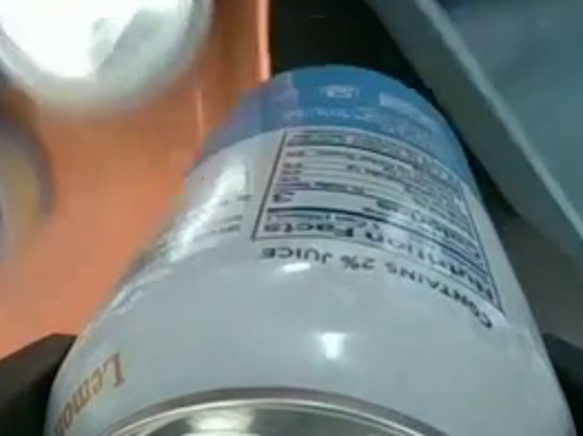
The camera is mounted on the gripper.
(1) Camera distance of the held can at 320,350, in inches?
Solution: 2.8 inches
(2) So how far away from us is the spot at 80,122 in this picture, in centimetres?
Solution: 29.5 centimetres
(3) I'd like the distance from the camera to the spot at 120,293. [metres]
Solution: 0.085 metres
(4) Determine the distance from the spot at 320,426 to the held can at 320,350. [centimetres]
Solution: 0.7 centimetres
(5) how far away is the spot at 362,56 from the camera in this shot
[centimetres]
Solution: 31.3 centimetres
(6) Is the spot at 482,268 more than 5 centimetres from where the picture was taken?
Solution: yep
